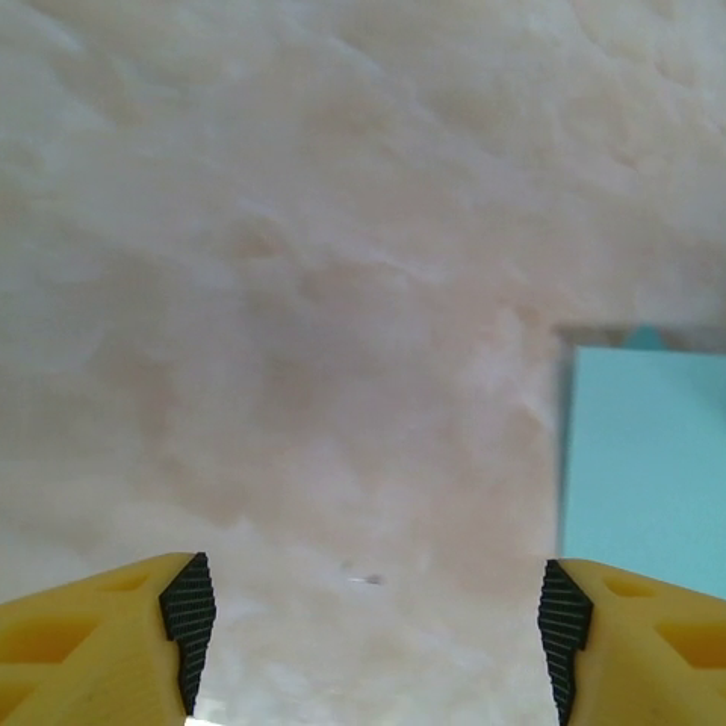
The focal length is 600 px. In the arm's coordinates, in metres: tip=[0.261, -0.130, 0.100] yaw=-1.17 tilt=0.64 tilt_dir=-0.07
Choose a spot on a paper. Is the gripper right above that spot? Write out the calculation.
Paper: pixel (693, 484)
Going straight down, the gripper lands at: (281, 510)
Error right in the picture ≈ 0.154 m
Error up in the picture ≈ 0.004 m
Picture right, in the arm's axes = (cos(yaw), sin(yaw)) = (cos(-1.17), sin(-1.17)) = (0.390, -0.921)
Picture up, in the arm's axes = (-sin(yaw), cos(yaw)) = (0.921, 0.390)
Move = error right × picture right + error up × picture up = 0.154 × (0.390, -0.921) + 0.004 × (0.921, 0.390) = (0.064, -0.140) m
Target = tip + move = (0.261, -0.130) + (0.064, -0.140) = (0.325, -0.270) m
Length of the move = √(0.064² + (-0.140)²) = 0.154 m
Lined up (within 0.02 m)? 0.154 ≥ 0.02, so no
